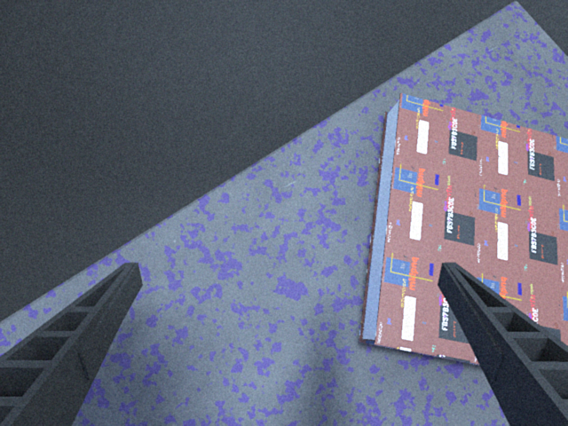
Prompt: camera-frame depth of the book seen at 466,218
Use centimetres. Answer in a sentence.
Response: The book seen at 466,218 has a depth from the camera of 25.1 cm.

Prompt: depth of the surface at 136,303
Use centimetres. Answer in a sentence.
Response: The surface at 136,303 has a depth from the camera of 22.6 cm.

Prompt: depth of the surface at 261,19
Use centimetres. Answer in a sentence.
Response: The surface at 261,19 has a depth from the camera of 130.5 cm.

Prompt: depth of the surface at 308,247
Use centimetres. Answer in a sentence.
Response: The surface at 308,247 has a depth from the camera of 25.4 cm.

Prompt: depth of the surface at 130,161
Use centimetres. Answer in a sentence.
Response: The surface at 130,161 has a depth from the camera of 109.0 cm.

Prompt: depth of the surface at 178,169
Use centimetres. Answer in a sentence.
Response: The surface at 178,169 has a depth from the camera of 111.0 cm.

